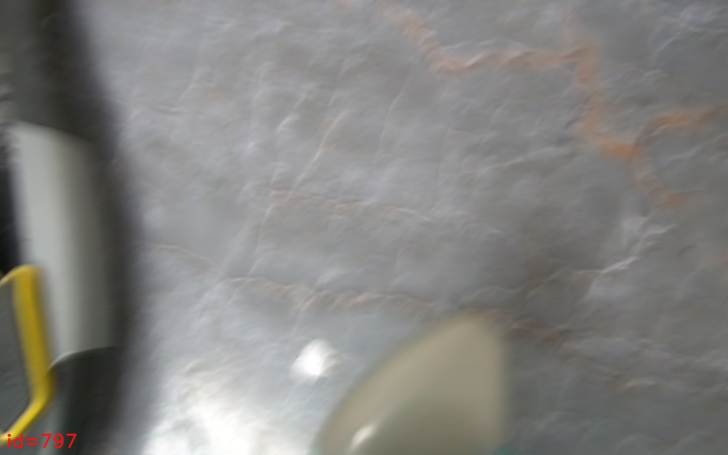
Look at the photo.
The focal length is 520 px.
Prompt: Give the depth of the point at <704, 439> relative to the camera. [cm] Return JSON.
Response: {"estimate_cm": 11.7}

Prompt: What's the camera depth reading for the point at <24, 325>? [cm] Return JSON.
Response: {"estimate_cm": 12.1}

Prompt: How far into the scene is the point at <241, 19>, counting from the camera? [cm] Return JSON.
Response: {"estimate_cm": 14.7}

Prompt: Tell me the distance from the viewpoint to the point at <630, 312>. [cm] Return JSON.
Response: {"estimate_cm": 12.2}

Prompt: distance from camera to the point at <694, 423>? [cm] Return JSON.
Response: {"estimate_cm": 11.7}

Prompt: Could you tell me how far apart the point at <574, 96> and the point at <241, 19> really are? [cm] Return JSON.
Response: {"estimate_cm": 9.2}

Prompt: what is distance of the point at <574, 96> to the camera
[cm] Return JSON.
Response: {"estimate_cm": 13.0}

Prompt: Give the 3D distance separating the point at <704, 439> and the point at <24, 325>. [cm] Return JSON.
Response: {"estimate_cm": 15.8}

